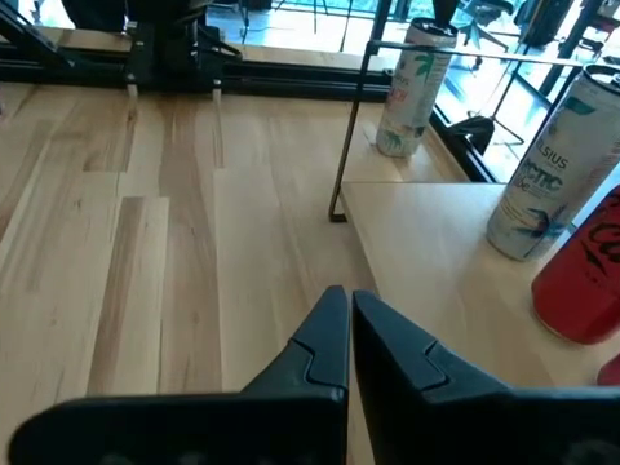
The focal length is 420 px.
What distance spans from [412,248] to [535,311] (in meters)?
0.108

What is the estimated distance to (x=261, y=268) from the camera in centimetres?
37.8

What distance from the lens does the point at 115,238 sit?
376mm

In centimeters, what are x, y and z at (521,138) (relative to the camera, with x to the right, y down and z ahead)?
(127.8, -56.7, 249.7)

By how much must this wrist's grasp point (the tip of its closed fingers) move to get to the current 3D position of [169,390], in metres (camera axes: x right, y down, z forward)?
(-0.109, 0.090, 0.179)

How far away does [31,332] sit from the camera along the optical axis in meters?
0.301

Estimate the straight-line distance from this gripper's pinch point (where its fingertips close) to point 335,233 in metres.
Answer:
0.318

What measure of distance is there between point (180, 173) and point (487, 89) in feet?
10.214

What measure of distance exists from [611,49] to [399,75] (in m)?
4.581

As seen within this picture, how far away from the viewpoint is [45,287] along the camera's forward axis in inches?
12.96

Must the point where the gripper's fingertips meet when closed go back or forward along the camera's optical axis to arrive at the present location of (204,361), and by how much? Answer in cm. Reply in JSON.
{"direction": "forward", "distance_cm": 19.8}

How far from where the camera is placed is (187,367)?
30.1 centimetres

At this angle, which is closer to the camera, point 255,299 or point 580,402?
point 580,402

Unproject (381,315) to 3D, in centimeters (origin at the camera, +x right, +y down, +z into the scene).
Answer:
(1.5, 1.7, 8.5)

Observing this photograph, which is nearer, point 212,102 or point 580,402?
point 580,402

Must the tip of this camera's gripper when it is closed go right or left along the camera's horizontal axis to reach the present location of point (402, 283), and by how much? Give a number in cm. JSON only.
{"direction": "right", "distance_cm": 6.0}

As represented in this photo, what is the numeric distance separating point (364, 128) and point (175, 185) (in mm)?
280

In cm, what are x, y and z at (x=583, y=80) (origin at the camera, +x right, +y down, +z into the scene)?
(18.7, -10.4, 28.1)

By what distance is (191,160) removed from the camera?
1.558 ft

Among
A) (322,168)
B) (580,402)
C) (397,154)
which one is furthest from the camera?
(397,154)

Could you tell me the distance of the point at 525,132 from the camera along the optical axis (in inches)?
103.21

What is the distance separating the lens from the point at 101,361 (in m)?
0.294

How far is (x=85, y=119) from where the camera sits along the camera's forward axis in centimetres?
49.9

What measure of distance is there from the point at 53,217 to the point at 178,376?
0.659 ft

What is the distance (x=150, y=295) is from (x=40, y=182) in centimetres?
18.2

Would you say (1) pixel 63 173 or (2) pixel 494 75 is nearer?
(1) pixel 63 173

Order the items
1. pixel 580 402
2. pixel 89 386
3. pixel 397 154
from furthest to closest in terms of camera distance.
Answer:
pixel 397 154, pixel 89 386, pixel 580 402
